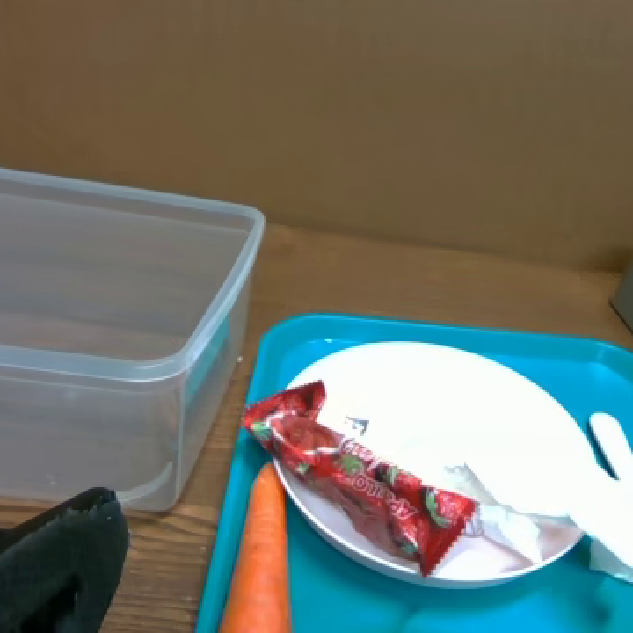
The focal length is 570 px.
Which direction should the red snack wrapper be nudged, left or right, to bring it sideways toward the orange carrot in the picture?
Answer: left
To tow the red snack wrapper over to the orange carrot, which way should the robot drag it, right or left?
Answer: left
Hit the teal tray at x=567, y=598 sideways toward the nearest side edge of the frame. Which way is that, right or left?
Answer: right
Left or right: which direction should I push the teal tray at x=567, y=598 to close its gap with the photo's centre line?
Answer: left
